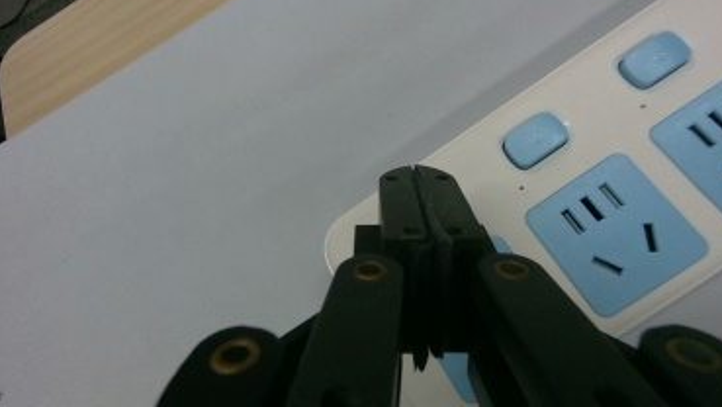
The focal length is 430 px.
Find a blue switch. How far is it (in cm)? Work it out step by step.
Location: (658, 57)
Edges: (626, 78), (682, 41)
Apparent span = √((682 − 626)² + (78 − 41)²) = 67 px
Physical span ≈ 1.9 cm
Depth = focal length × physical span ÷ apparent span = 430 × 1.9 ÷ 67 = 12.2 cm
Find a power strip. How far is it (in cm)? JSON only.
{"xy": [623, 173], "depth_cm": 11.8}
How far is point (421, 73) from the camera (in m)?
0.18
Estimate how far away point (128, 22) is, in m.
0.26
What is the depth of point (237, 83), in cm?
20.0
